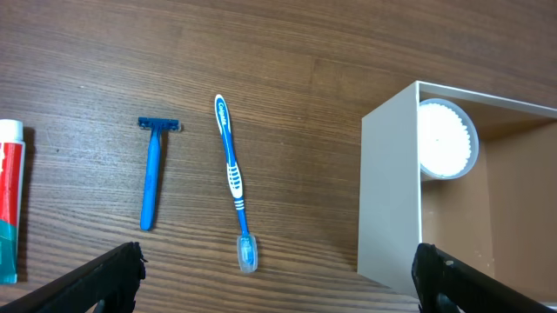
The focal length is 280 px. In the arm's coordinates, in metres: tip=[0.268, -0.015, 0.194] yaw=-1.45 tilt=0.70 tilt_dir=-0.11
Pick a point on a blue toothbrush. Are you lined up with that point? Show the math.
Blue toothbrush: pixel (246, 243)
Where the gripper would land, going straight down: (240, 233)
Gap right in the image ≈ 0.006 m
Gap up in the image ≈ -0.009 m
Image right, in the arm's axes = (cos(yaw), sin(yaw)) = (cos(-1.45), sin(-1.45)) = (0.121, -0.993)
Image up, in the arm's axes = (-sin(yaw), cos(yaw)) = (0.993, 0.121)
Move = gap right × image right + gap up × image up = 0.006 × (0.121, -0.993) + (-0.009) × (0.993, 0.121) = (-0.008, -0.007) m
New position = tip + move = (0.268, -0.015) + (-0.008, -0.007) = (0.260, -0.022) m
Length of the move = √((-0.008)² + (-0.007)²) = 0.011 m
Lined up (within 0.02 m)? 0.011 < 0.02, so yes
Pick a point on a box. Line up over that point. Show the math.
Box: pixel (482, 214)
Where the gripper would land, going straight down: (240, 233)
Gap right in the image ≈ 0.307 m
Gap up in the image ≈ 0.021 m
Image right, in the arm's axes = (cos(yaw), sin(yaw)) = (cos(-1.45), sin(-1.45)) = (0.121, -0.993)
Image up, in the arm's axes = (-sin(yaw), cos(yaw)) = (0.993, 0.121)
Move = gap right × image right + gap up × image up = 0.307 × (0.121, -0.993) + 0.021 × (0.993, 0.121) = (0.058, -0.302) m
New position = tip + move = (0.268, -0.015) + (0.058, -0.302) = (0.326, -0.317) m
Length of the move = √(0.058² + (-0.302)²) = 0.308 m
Lined up already (within 0.02 m)? 0.308 ≥ 0.02, so no
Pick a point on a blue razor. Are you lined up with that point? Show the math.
Blue razor: pixel (161, 125)
Where the gripper would land, going straight down: (240, 233)
Gap right in the image ≈ -0.085 m
Gap up in the image ≈ 0.107 m
Image right, in the arm's axes = (cos(yaw), sin(yaw)) = (cos(-1.45), sin(-1.45)) = (0.121, -0.993)
Image up, in the arm's axes = (-sin(yaw), cos(yaw)) = (0.993, 0.121)
Move = gap right × image right + gap up × image up = -0.085 × (0.121, -0.993) + 0.107 × (0.993, 0.121) = (0.096, 0.097) m
New position = tip + move = (0.268, -0.015) + (0.096, 0.097) = (0.364, 0.082) m
Length of the move = √(0.096² + 0.097²) = 0.136 m
Lined up (within 0.02 m)? 0.136 ≥ 0.02, so no
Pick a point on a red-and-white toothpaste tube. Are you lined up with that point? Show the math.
Red-and-white toothpaste tube: pixel (12, 144)
Where the gripper would land, going straight down: (240, 233)
Gap right in the image ≈ -0.207 m
Gap up in the image ≈ 0.077 m
Image right, in the arm's axes = (cos(yaw), sin(yaw)) = (cos(-1.45), sin(-1.45)) = (0.121, -0.993)
Image up, in the arm's axes = (-sin(yaw), cos(yaw)) = (0.993, 0.121)
Move = gap right × image right + gap up × image up = -0.207 × (0.121, -0.993) + 0.077 × (0.993, 0.121) = (0.051, 0.215) m
New position = tip + move = (0.268, -0.015) + (0.051, 0.215) = (0.319, 0.200) m
Length of the move = √(0.051² + 0.215²) = 0.221 m
Lined up (within 0.02 m)? 0.221 ≥ 0.02, so no
